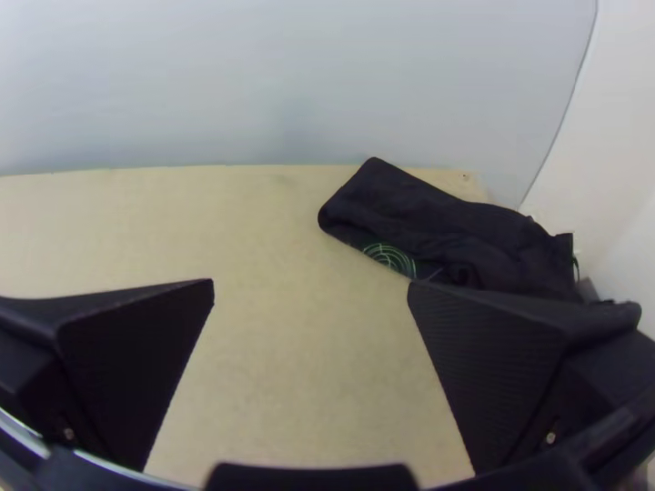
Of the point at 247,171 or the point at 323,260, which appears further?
the point at 247,171

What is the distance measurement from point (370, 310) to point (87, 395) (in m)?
0.288

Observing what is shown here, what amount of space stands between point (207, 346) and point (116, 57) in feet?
1.416

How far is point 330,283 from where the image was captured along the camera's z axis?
0.332 metres

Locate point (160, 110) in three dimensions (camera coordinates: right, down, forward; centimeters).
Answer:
(-26.8, -21.1, 41.5)

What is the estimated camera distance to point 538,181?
644mm

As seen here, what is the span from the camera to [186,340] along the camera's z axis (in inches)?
3.30

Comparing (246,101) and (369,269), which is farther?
(246,101)

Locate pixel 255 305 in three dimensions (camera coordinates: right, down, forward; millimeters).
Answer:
(-72, 61, 308)

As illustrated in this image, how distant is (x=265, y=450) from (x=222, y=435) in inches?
1.52

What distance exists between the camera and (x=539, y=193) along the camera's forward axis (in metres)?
0.678

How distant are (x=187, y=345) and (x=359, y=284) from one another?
260 mm

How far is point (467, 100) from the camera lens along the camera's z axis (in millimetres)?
468

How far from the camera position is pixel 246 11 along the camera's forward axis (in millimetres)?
323

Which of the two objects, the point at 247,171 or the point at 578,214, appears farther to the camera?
the point at 578,214

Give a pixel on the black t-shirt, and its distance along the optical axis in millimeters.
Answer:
(441, 223), 341 millimeters

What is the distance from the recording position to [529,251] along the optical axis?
0.313 m

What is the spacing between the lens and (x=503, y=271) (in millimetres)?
286
